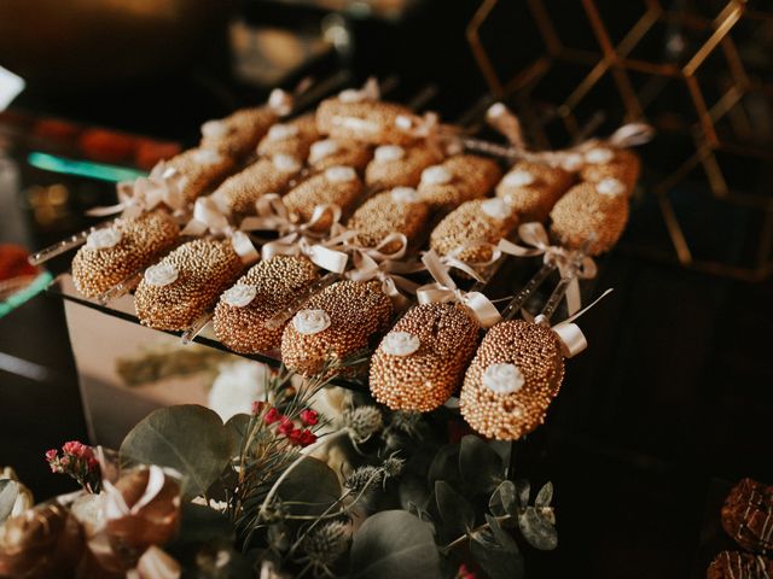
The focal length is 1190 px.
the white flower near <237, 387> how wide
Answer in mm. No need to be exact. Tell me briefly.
Approximately 44 mm.
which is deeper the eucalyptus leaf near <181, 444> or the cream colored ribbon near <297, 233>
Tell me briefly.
I'd go with the cream colored ribbon.
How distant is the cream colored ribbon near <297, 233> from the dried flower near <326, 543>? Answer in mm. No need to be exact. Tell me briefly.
Estimated: 265 mm.
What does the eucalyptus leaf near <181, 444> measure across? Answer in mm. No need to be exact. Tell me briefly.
Close to 55 mm.
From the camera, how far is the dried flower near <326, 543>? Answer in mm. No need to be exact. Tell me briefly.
601 mm, roughly.
